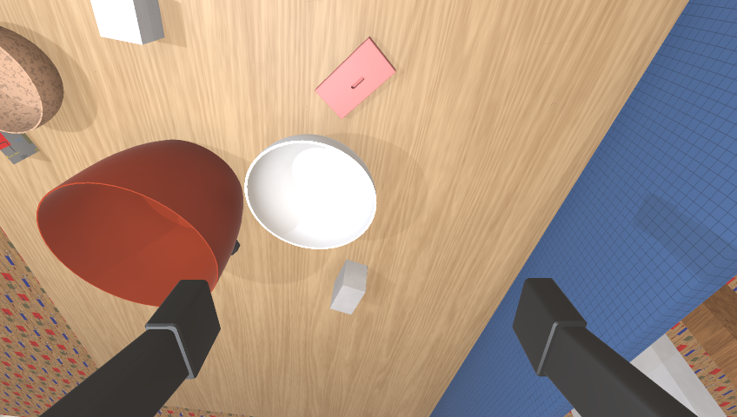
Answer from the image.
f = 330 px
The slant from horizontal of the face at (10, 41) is 83 degrees.
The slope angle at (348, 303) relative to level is 0 degrees.
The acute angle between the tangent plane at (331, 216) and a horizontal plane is 51 degrees.
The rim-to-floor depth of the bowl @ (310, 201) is 0.061 meters.
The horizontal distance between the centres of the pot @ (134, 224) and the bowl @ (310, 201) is 0.185 meters.
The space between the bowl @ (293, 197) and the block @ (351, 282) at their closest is 0.090 meters.
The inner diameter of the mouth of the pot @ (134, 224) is 0.177 meters.
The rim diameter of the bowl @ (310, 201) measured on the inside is 0.143 meters.
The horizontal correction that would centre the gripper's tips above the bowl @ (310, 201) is 0.152 meters.
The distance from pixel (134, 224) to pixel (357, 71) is 0.363 meters.
